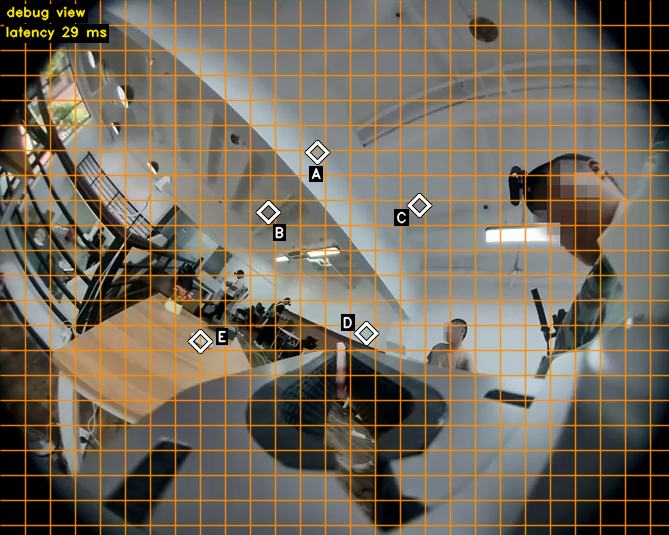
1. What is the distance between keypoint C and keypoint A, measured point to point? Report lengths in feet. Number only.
5.7
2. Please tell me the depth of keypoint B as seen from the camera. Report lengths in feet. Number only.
14.4
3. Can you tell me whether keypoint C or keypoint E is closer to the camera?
keypoint E
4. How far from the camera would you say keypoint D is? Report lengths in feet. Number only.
11.4
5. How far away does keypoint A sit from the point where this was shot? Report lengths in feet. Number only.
4.5
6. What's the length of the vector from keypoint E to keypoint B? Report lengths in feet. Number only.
14.5
